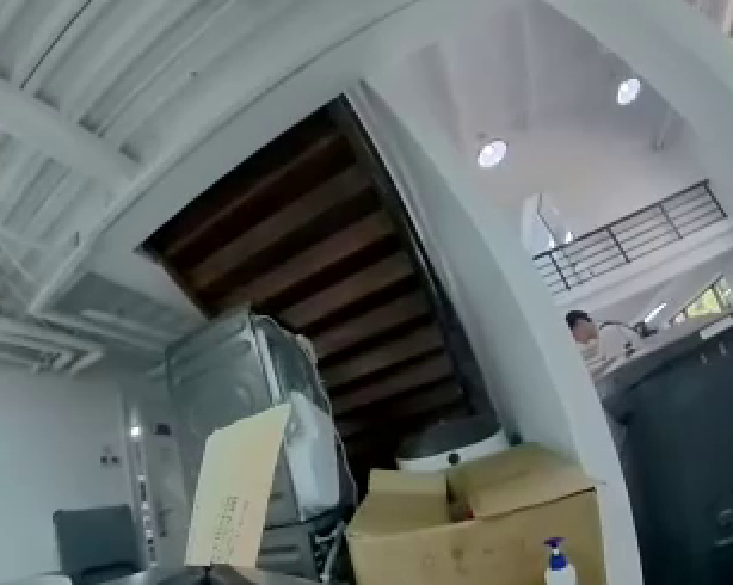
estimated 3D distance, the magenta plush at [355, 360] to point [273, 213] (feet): magenta plush not visible
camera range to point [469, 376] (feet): 8.6
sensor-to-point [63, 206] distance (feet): 4.8
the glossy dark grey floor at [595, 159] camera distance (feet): not found
